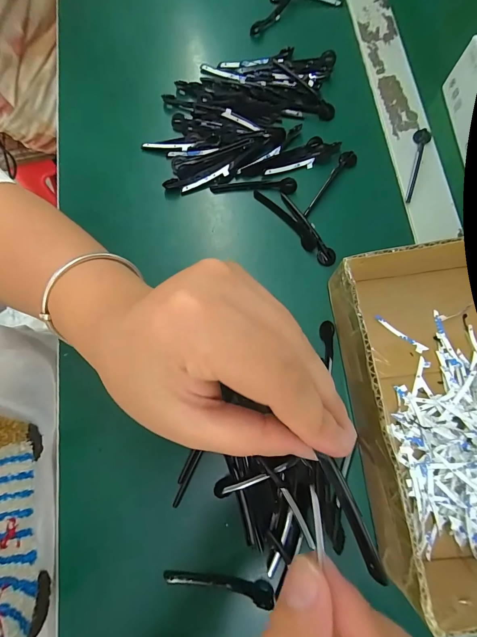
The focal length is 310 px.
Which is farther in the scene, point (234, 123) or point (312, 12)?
point (312, 12)

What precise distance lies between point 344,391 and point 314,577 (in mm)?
143

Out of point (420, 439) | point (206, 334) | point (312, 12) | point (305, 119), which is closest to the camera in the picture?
point (206, 334)

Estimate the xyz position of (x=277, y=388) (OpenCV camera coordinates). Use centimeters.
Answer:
(1.3, 2.3, 10.3)

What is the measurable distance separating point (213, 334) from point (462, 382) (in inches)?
8.32

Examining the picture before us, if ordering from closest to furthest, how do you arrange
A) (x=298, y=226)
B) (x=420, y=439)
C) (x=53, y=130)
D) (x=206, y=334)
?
(x=206, y=334) < (x=420, y=439) < (x=298, y=226) < (x=53, y=130)

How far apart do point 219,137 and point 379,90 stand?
0.158 meters

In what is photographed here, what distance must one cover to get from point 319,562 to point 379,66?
0.388 meters

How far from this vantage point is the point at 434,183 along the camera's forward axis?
0.270 m

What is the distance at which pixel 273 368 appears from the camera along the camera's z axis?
10.2 cm

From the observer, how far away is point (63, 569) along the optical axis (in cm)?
24.9

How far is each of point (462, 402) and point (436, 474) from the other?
0.173 feet

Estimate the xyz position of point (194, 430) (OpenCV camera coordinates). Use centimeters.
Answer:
(-1.7, 4.4, 12.2)

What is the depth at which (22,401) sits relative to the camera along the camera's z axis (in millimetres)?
205

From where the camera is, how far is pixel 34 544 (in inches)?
7.91

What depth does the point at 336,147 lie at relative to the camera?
276mm

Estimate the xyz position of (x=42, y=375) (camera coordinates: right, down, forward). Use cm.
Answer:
(-14.8, 4.3, 23.7)

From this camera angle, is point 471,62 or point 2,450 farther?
point 471,62

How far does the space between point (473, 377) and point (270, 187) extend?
0.216 meters

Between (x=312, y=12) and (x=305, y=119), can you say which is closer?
(x=305, y=119)

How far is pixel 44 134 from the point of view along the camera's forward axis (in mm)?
588

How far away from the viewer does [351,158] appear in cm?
27.3

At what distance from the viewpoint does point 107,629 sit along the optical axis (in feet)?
0.760
